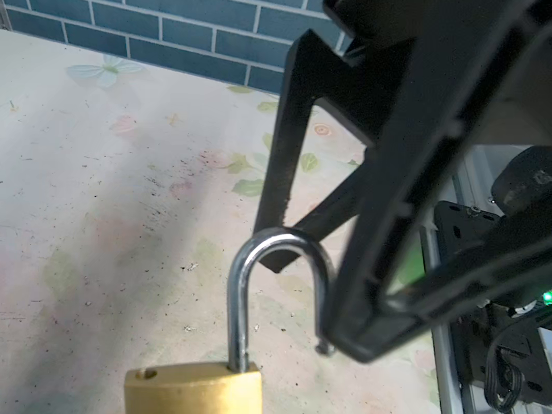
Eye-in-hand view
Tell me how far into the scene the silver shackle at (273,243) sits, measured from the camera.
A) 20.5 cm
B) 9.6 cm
B
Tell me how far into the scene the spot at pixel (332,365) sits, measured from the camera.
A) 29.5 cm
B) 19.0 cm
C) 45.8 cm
A
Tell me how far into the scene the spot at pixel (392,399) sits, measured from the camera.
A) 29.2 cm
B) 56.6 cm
A
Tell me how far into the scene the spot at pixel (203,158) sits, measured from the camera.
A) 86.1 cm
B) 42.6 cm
B
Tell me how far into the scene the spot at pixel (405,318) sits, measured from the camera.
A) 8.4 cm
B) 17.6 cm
A
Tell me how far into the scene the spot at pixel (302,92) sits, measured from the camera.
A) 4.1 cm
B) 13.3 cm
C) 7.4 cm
B
